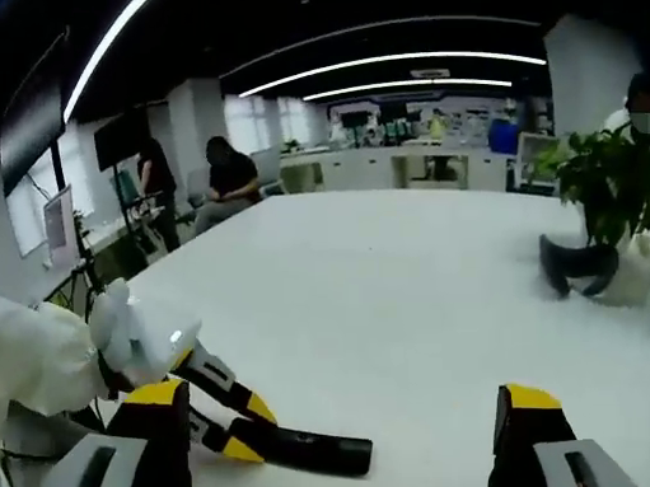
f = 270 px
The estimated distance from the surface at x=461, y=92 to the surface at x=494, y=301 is 500.3cm.
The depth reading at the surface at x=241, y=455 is 18.2cm.
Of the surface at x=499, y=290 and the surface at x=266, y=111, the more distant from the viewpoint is the surface at x=266, y=111.
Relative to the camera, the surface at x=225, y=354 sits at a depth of 35.6cm.
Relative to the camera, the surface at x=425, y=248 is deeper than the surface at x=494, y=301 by 20.1cm.
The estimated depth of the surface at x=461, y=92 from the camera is 384.5cm.
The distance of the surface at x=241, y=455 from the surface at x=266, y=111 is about 515.7cm.
